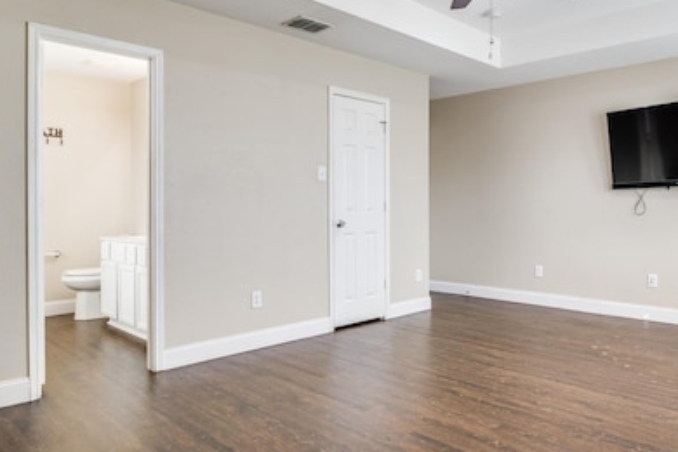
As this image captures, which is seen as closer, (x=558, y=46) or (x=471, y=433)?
(x=471, y=433)

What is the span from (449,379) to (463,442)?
3.00 feet

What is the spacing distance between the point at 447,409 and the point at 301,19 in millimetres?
2933

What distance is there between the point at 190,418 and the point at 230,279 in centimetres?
133

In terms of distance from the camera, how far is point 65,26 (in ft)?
11.3

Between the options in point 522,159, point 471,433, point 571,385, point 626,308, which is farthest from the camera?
point 522,159

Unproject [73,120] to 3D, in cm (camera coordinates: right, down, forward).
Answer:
(-284, -116, 629)

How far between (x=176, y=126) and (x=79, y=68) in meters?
2.79

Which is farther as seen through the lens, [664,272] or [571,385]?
[664,272]

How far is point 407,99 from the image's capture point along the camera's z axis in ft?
17.8

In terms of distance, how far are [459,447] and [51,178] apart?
5364 mm

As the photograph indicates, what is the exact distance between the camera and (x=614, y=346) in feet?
13.0

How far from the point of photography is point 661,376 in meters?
3.24

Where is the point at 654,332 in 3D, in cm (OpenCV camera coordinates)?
(277, 94, 432)

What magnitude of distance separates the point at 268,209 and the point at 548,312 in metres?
3.10

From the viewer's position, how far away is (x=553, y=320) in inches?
195

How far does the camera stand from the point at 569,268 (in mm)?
5442

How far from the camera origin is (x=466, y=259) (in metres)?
6.55

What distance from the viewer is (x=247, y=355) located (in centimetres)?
416

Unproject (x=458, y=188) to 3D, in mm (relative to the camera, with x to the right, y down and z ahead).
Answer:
(1542, -479, 6625)

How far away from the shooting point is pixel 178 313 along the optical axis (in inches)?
155

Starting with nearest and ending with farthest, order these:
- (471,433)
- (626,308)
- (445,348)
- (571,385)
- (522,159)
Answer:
1. (471,433)
2. (571,385)
3. (445,348)
4. (626,308)
5. (522,159)

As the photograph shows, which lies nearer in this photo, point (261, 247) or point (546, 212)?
point (261, 247)
